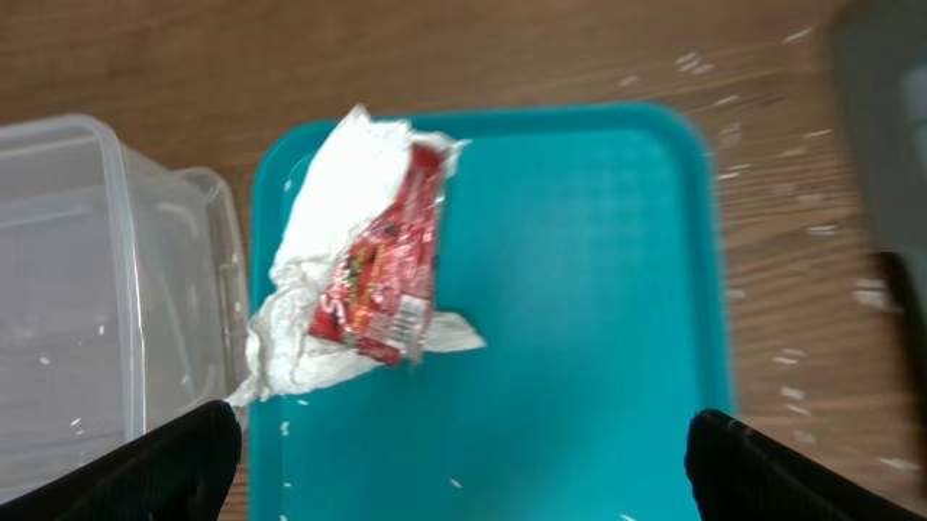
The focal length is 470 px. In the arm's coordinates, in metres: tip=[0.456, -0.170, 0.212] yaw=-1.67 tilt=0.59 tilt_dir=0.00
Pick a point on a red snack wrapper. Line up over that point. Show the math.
Red snack wrapper: at (371, 317)
Spot straight below the gripper: (483, 355)
Offset right in the picture ≈ -0.068 m
Offset up in the picture ≈ 0.024 m
Picture right, in the arm's axes = (cos(yaw), sin(yaw)) = (cos(-1.67), sin(-1.67)) = (-0.099, -0.995)
Picture up, in the arm's axes = (-sin(yaw), cos(yaw)) = (0.995, -0.099)
Move = offset right × picture right + offset up × picture up = -0.068 × (-0.099, -0.995) + 0.024 × (0.995, -0.099) = (0.031, 0.065) m
Target = tip + move = (0.456, -0.170) + (0.031, 0.065) = (0.487, -0.105) m
Distance to move = √(0.031² + 0.065²) = 0.072 m
Lined up before moving (within 0.02 m)? 0.072 ≥ 0.02, so no
